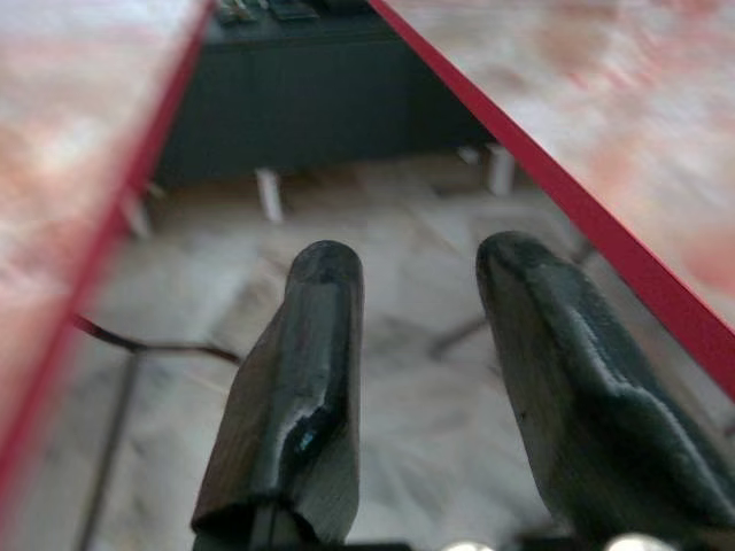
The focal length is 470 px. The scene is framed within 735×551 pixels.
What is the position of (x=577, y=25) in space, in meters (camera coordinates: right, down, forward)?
(0.207, -0.245, 0.454)

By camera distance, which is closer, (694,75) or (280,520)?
(280,520)

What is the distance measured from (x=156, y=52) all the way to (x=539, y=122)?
0.343m

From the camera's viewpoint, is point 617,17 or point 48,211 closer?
point 48,211

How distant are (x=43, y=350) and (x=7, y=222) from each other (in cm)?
9.0

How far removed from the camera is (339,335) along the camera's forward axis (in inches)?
2.61

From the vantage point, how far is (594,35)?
426 mm

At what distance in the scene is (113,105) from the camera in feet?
1.020

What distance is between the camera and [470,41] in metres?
0.414

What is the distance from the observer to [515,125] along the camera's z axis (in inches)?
10.76

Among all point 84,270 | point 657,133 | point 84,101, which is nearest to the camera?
point 84,270

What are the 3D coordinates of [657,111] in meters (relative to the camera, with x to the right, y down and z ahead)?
(0.179, -0.099, 0.283)

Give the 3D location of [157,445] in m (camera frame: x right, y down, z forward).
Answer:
(-0.416, 0.343, 0.915)

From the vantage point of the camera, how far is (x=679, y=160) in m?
0.235

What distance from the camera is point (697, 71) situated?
1.111ft

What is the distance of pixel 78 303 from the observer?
174 millimetres

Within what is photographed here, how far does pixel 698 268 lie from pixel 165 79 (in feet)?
1.187

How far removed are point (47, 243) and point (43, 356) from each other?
64 mm

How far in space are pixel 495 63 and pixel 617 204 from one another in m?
0.208

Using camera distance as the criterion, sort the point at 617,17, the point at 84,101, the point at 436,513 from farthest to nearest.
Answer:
the point at 436,513
the point at 617,17
the point at 84,101

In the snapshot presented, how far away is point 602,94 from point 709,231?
0.515 feet

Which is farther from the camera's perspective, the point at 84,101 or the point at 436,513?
the point at 436,513

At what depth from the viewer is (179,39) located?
1.464 ft
